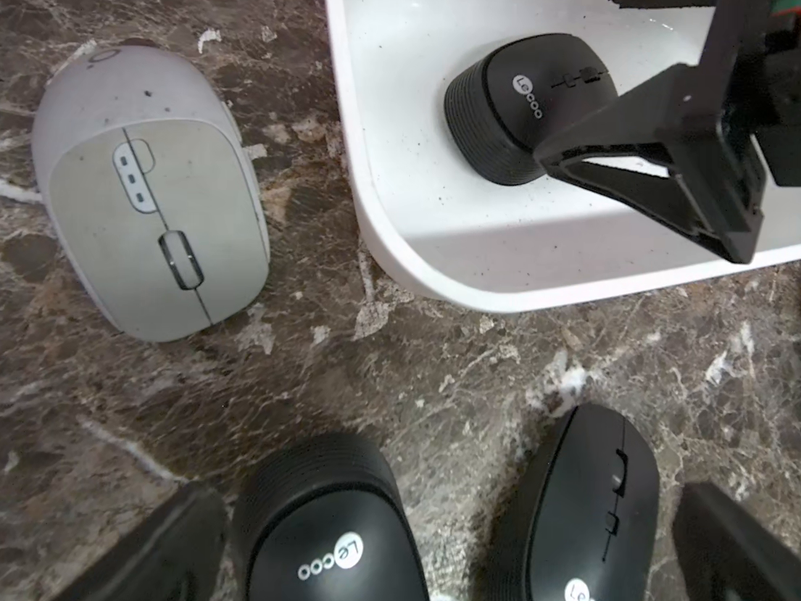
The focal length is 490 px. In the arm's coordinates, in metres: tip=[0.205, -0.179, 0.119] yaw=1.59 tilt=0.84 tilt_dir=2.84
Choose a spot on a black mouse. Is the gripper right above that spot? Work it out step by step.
Black mouse: pixel (574, 541)
Going straight down, the gripper lands at: (369, 457)
Error right in the image ≈ 0.077 m
Error up in the image ≈ -0.030 m
Image right, in the arm's axes = (cos(yaw), sin(yaw)) = (cos(1.59), sin(1.59)) = (-0.019, 1.000)
Image up, in the arm's axes = (-sin(yaw), cos(yaw)) = (-1.000, -0.019)
Move = error right × image right + error up × image up = 0.077 × (-0.019, 1.000) + (-0.030) × (-1.000, -0.019) = (0.029, 0.078) m
Target = tip + move = (0.205, -0.179) + (0.029, 0.078) = (0.234, -0.101) m
Length of the move = √(0.029² + 0.078²) = 0.083 m
Lined up (within 0.02 m)? 0.083 ≥ 0.02, so no
